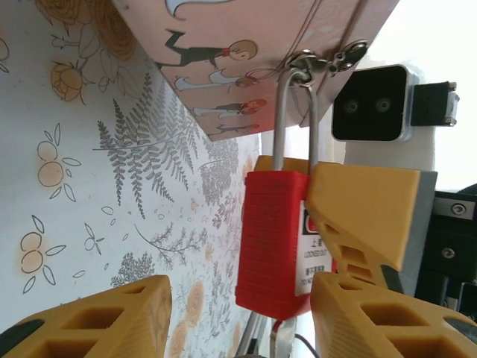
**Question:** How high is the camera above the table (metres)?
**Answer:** The camera is at 0.112 m.

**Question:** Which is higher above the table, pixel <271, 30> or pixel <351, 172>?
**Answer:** It's pixel <351, 172>.

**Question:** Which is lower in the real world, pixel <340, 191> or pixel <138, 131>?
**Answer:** It's pixel <138, 131>.

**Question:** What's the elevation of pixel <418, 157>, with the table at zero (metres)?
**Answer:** Its height is 0.169 m.

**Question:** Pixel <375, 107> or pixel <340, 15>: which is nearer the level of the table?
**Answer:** It's pixel <340, 15>.

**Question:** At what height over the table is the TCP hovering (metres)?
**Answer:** The drop is 0.089 m.

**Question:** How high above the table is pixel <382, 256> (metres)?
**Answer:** Its height is 0.132 m.

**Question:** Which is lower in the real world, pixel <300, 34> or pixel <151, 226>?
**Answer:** It's pixel <151, 226>.

